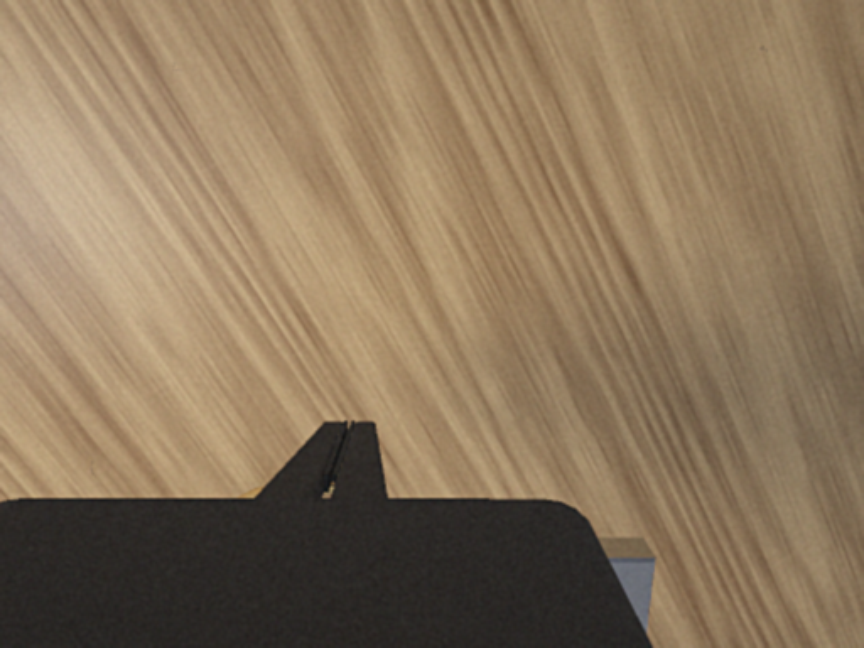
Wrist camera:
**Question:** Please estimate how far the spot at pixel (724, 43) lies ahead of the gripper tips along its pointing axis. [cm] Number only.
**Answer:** 3.4

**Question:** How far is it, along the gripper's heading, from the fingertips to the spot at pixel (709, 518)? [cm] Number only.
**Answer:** 3.9

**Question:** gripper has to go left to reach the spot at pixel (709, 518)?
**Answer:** no

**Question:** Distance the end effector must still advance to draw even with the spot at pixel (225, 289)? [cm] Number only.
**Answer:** 3.5

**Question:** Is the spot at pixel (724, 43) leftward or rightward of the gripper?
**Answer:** right

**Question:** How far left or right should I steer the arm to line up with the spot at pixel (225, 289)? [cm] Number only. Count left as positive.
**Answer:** +4.5

